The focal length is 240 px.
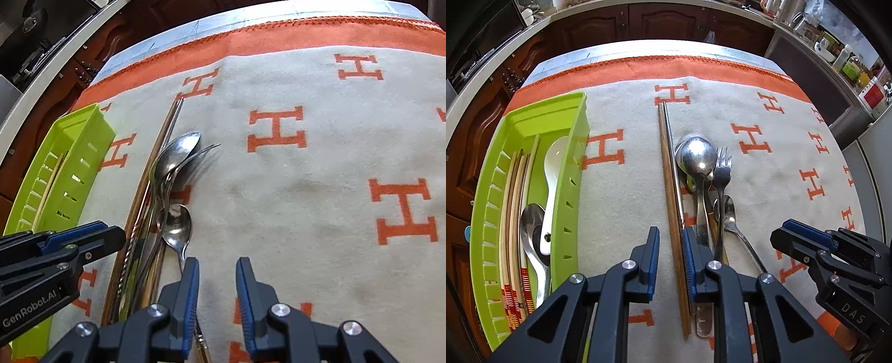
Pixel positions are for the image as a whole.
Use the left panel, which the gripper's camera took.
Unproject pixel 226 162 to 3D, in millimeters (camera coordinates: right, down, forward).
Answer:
(3, -15, 184)

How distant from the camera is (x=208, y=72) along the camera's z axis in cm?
25.9

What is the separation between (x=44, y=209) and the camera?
0.18m

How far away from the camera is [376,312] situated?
0.318 feet

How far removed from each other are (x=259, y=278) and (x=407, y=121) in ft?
0.55

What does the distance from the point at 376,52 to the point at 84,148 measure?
33.2 cm

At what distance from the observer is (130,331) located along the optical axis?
62 millimetres

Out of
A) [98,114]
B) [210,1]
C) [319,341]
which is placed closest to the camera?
[319,341]

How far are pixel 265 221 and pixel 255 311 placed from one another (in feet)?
0.25

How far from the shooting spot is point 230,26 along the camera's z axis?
0.32 metres

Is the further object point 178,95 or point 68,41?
point 68,41

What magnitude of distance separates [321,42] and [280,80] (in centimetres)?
8.6

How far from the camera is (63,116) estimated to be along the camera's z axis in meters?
0.50

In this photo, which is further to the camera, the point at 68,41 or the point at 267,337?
the point at 68,41

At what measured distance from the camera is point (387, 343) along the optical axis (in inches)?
3.33

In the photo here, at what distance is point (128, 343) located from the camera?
56 mm

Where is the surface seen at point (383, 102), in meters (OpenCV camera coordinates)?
(0.135, -0.070, 0.160)
